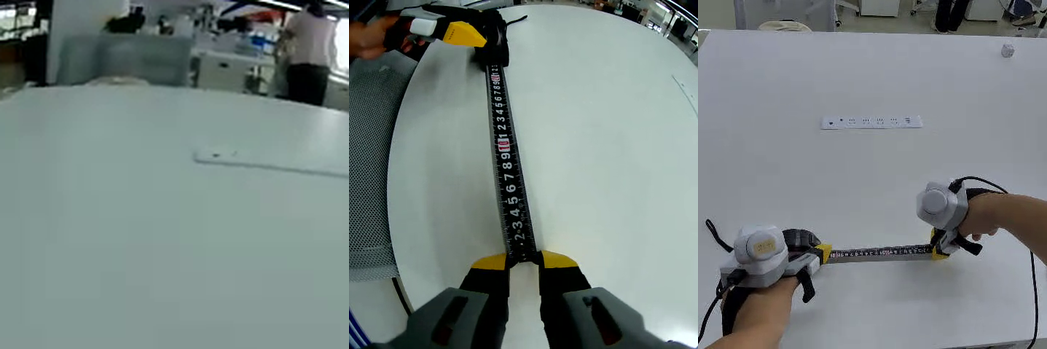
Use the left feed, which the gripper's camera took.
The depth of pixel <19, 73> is 550.6 cm.
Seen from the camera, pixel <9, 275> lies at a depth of 23.9 cm.
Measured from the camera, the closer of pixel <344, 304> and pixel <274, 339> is pixel <274, 339>.
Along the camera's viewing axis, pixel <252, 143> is 57.0 cm out.
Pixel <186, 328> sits 20.3 cm from the camera.
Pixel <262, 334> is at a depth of 20.0 cm.
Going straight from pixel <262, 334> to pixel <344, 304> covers 7.7 cm.
